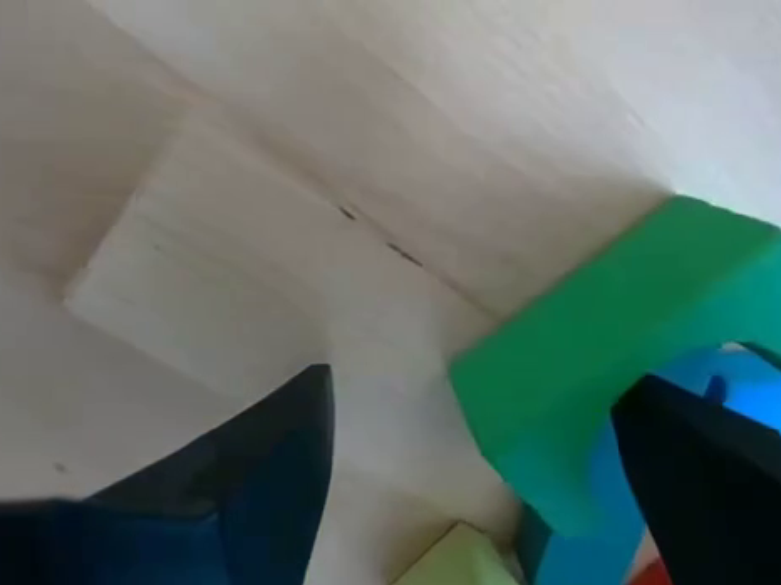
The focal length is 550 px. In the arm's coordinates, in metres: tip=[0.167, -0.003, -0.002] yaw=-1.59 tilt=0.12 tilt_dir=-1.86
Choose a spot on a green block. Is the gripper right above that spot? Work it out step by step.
Green block: pixel (631, 362)
Where the gripper would land: (487, 395)
Gap right in the image: about 0.020 m
Gap up in the image: about 0.014 m
Image right, in the arm's axes = (cos(yaw), sin(yaw)) = (cos(-1.59), sin(-1.59)) = (-0.019, -1.000)
Image up, in the arm's axes = (-sin(yaw), cos(yaw)) = (1.000, -0.019)
Move = gap right * image right + gap up * image up = 0.020 * (-0.019, -1.000) + 0.014 * (1.000, -0.019) = (0.014, -0.020) m
Goal = tip + move = (0.167, -0.003) + (0.014, -0.020) = (0.181, -0.023) m
Distance to move = sqrt(0.014^2 + (-0.020)^2) = 0.024 m
Lined up (within 0.02 m)? 0.024 >= 0.02, so no
